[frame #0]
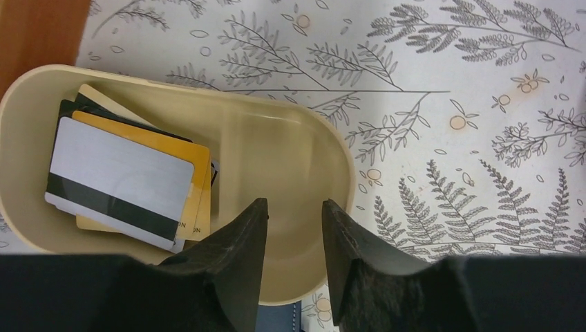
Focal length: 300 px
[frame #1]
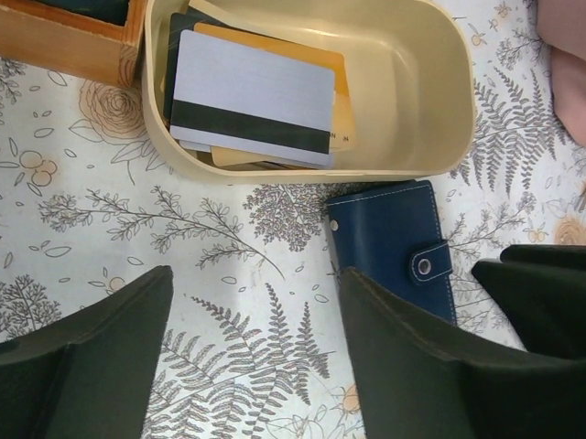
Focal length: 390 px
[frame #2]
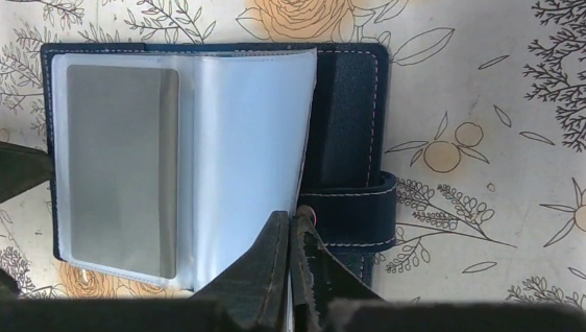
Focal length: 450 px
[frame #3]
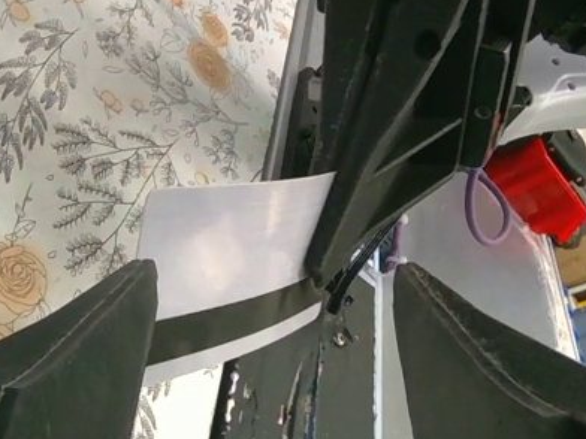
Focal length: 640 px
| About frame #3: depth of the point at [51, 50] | 317 millimeters |
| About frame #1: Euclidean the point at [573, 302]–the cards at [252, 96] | 173 millimeters |
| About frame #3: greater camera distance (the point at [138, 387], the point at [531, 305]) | The point at [531, 305] |
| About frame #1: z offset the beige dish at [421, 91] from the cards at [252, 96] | 74 millimeters |
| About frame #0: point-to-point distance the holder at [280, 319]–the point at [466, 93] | 170 millimeters |
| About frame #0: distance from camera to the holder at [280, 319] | 177 millimeters |
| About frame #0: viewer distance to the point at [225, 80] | 183 millimeters |
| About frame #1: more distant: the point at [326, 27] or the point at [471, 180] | The point at [471, 180] |
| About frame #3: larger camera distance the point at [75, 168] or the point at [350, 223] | The point at [75, 168] |
